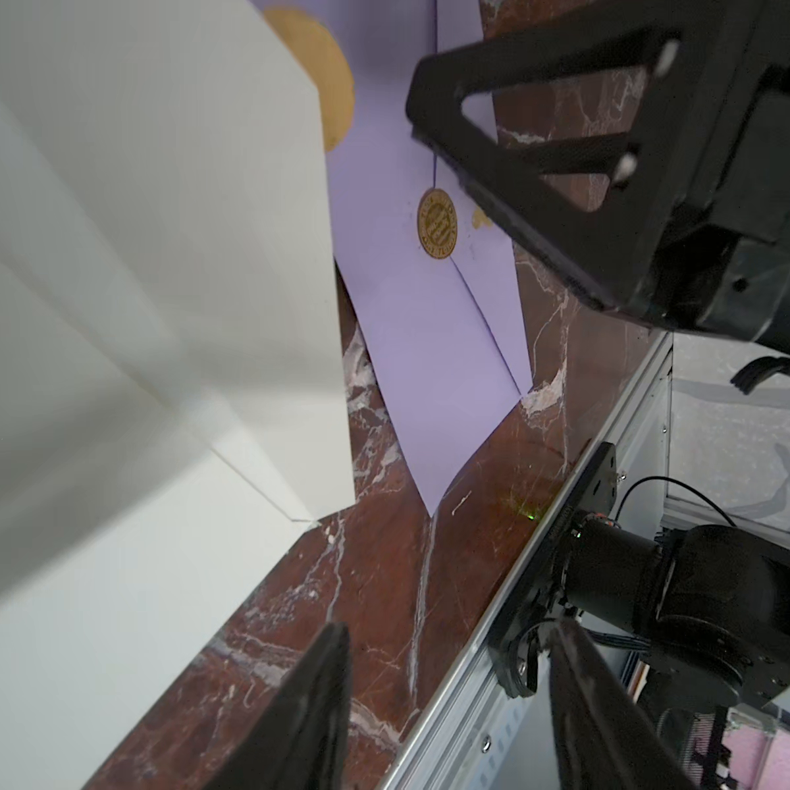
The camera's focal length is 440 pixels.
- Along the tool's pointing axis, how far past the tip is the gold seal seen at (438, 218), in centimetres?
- 13.6 centimetres
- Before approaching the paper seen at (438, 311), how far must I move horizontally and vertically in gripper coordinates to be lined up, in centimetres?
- left 0.6 centimetres, up 3.0 centimetres
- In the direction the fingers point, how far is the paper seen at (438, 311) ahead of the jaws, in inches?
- 5.0 inches
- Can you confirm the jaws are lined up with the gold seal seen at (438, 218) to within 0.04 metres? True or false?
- false
